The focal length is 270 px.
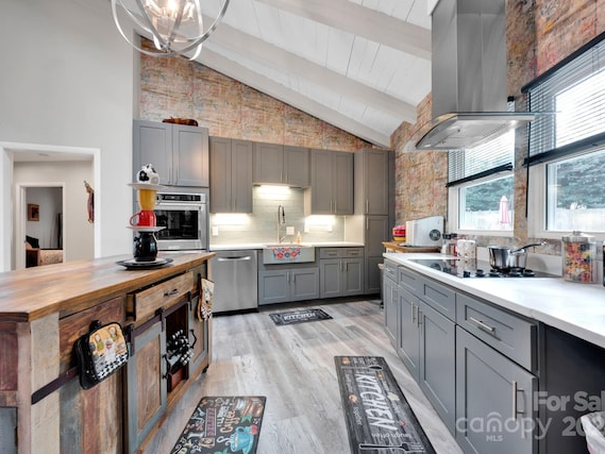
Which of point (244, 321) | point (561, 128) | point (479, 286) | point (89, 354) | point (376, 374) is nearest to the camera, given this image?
point (89, 354)

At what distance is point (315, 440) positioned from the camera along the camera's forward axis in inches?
62.1

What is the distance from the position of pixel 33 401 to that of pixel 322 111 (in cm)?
458

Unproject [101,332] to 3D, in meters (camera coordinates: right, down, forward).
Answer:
(-0.76, 0.40, 1.04)

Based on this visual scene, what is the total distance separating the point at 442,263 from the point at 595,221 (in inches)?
34.3

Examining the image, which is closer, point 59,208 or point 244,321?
point 244,321

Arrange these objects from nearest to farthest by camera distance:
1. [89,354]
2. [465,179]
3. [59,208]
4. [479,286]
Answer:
[89,354] → [479,286] → [465,179] → [59,208]

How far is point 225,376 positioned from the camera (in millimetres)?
2230

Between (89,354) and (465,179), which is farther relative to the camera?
(465,179)

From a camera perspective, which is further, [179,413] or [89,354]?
[179,413]

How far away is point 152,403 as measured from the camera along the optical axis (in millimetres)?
1489

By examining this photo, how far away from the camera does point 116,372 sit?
4.02 ft

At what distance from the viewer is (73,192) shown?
508 cm

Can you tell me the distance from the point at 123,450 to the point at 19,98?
4.04 meters

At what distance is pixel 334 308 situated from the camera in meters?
4.06

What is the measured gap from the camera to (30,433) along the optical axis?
0.79m

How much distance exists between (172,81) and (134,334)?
13.6 ft

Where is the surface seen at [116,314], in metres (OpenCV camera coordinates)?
(-0.81, 0.38, 1.20)

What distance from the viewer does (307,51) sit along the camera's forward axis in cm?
322

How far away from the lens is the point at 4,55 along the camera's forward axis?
10.4ft

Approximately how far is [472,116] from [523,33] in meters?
0.92

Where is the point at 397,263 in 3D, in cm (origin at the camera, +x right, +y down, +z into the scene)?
(84, 32, 245)

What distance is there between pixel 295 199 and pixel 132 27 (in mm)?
3416
